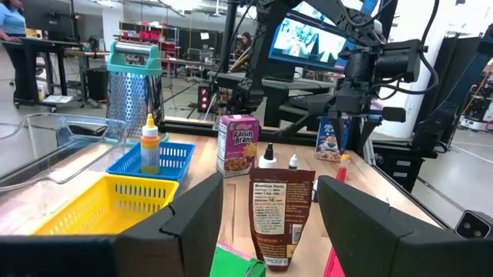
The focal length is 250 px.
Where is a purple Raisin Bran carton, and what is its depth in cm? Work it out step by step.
Position in the image: (239, 131)
Endpoints: (236, 174), (239, 114)
Size in the image = √((239 - 236)² + (174 - 114)²) = 60 px
Physical size ≈ 13.8 cm
Distance = focal length × physical size / size in the image = 250 × 13.8 / 60 = 57.5 cm
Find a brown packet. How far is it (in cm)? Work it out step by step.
Position in the image: (280, 191)
Endpoints: (249, 218), (306, 221)
Size in the image = √((306 - 249)² + (221 - 218)²) = 57 px
Physical size ≈ 6.9 cm
Distance = focal length × physical size / size in the image = 250 × 6.9 / 57 = 30.3 cm
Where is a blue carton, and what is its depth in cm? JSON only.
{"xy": [327, 153], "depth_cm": 74.3}
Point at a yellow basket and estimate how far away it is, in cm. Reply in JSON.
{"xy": [122, 199], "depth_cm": 36.3}
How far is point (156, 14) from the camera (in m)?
3.468
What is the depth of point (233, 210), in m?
0.443
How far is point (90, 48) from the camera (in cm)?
341.8
